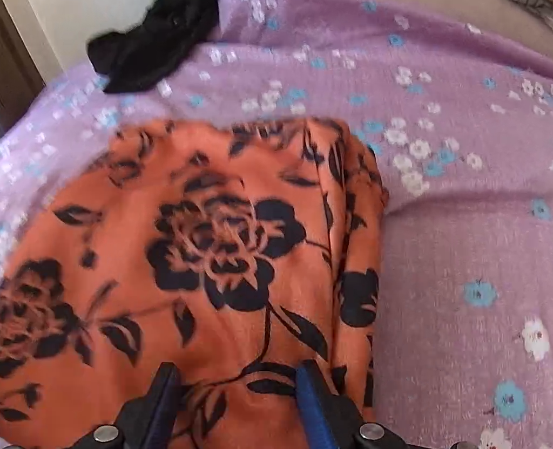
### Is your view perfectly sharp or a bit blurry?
A bit blurry

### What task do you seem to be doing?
Folding or handling fabric on a bed

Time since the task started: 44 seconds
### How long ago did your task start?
Your task started 44 seconds ago.

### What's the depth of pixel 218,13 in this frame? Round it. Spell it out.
Fifty-six centimetres.

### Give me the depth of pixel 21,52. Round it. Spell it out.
Eighty-four centimetres.

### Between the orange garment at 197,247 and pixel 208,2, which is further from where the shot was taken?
Pixel 208,2.

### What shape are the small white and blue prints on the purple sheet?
They are shaped like small flowers with rounded petals.

